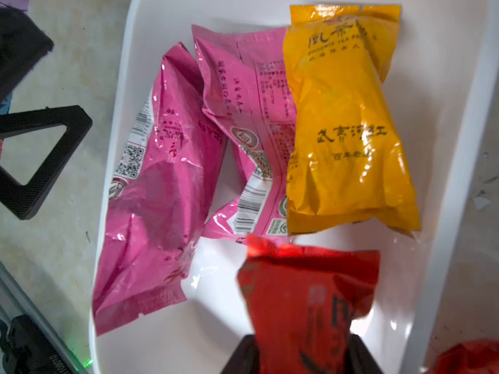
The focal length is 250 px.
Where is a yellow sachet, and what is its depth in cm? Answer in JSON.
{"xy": [347, 173], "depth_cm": 9.7}
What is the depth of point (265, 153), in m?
0.117
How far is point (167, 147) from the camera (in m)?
0.122
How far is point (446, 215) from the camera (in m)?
0.075
